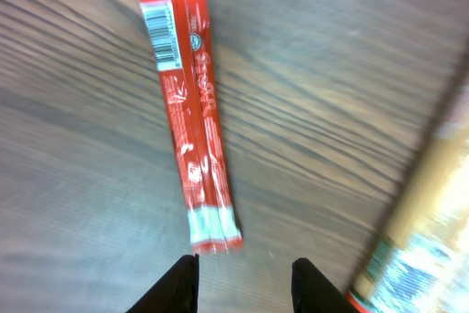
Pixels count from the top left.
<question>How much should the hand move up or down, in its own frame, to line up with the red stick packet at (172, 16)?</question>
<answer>In the tool frame, the red stick packet at (172, 16)'s up/down displacement from the approach line is 7.7 centimetres up.</answer>
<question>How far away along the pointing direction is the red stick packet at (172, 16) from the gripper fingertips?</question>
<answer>Depth-wise, along the approach, the red stick packet at (172, 16) lies in front of the fingers by 9.5 centimetres.</answer>
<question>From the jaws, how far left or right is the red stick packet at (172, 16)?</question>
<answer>The left/right displacement of the red stick packet at (172, 16) relative to the tool tip is 3.9 centimetres to the left.</answer>
